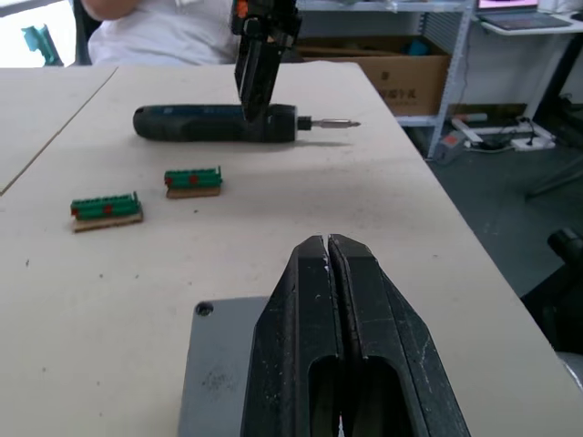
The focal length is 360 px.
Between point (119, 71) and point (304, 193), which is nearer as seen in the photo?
point (304, 193)

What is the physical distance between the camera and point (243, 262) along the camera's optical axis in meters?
0.26

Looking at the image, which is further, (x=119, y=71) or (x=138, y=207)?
(x=119, y=71)

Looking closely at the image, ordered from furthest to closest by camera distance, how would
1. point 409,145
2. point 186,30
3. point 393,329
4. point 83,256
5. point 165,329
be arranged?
1. point 186,30
2. point 409,145
3. point 83,256
4. point 165,329
5. point 393,329

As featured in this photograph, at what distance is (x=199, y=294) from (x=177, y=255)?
43 mm

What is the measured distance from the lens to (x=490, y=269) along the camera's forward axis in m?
0.25

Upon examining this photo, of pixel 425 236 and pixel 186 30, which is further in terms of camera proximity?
pixel 186 30

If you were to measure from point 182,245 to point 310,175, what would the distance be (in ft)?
0.46

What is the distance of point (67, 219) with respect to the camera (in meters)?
0.29

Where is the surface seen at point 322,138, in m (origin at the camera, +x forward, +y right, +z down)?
(0.403, 0.034, -0.088)

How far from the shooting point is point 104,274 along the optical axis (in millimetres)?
247

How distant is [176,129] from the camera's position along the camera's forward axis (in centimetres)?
37.5

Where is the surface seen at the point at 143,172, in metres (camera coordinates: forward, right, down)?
(0.348, -0.145, -0.043)

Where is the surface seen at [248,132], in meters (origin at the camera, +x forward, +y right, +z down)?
(0.382, -0.047, -0.090)

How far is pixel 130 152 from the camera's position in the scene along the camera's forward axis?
0.38 metres

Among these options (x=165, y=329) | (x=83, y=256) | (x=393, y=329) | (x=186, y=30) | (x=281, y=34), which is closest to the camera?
(x=393, y=329)

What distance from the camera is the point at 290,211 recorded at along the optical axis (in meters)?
0.30

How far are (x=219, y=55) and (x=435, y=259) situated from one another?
0.85 meters

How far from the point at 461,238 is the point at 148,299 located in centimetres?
23.2

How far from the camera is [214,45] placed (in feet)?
3.00

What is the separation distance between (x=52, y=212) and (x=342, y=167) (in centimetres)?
26.4

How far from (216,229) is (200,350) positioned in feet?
0.49

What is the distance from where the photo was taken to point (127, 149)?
0.38 meters
